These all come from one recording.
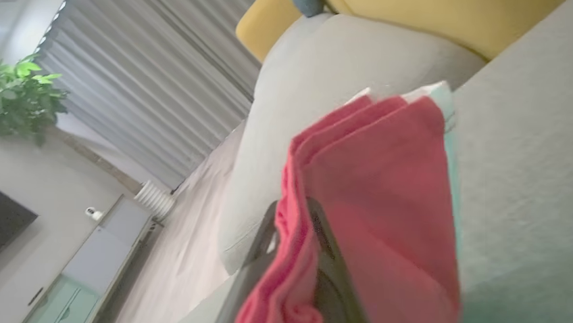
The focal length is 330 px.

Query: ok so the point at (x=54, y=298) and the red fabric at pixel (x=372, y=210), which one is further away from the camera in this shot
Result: The point at (x=54, y=298)
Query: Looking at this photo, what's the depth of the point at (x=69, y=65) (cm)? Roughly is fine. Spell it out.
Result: Three hundred sixty-five centimetres
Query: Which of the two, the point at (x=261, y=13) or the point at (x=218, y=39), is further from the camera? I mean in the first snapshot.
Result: The point at (x=218, y=39)
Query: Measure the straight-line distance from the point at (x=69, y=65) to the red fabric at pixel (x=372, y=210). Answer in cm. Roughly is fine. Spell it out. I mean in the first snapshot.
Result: Four hundred thirty-eight centimetres
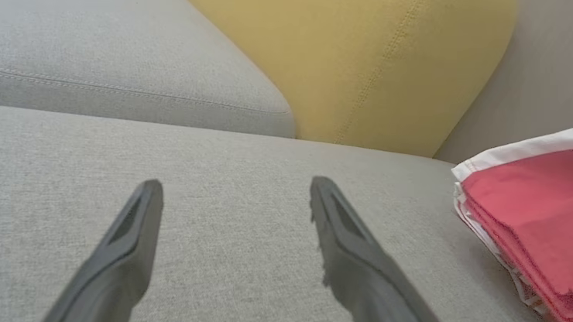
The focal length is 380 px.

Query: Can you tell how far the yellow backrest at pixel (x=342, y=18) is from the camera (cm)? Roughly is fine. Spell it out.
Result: Sixty-nine centimetres
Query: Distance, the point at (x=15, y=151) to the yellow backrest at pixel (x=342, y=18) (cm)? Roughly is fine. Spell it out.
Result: Fifty-eight centimetres
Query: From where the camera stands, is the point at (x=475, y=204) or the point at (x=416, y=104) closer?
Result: The point at (x=475, y=204)
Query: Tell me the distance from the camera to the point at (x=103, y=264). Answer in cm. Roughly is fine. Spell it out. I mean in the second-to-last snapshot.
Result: Two hundred forty-four centimetres
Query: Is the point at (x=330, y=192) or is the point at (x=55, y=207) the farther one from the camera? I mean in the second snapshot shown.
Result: The point at (x=55, y=207)
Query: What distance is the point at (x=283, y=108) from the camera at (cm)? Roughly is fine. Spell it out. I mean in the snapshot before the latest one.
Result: Eighty-three centimetres
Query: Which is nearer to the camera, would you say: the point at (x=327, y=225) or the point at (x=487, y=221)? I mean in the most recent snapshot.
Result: The point at (x=327, y=225)
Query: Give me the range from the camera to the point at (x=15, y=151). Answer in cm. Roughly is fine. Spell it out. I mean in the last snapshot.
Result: Twenty-four centimetres
